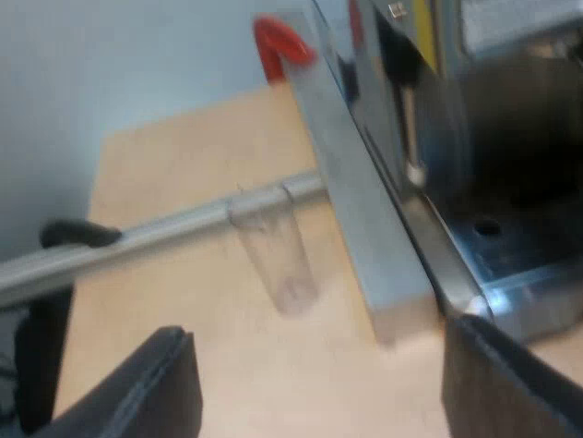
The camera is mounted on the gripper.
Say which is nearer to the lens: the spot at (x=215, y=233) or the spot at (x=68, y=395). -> The spot at (x=68, y=395)
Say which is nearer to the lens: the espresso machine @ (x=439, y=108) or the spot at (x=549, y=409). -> The spot at (x=549, y=409)
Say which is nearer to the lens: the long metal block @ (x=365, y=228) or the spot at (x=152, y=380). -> The spot at (x=152, y=380)
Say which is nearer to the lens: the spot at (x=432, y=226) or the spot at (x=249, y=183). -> The spot at (x=432, y=226)
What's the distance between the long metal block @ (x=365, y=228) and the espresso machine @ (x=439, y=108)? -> 117 mm
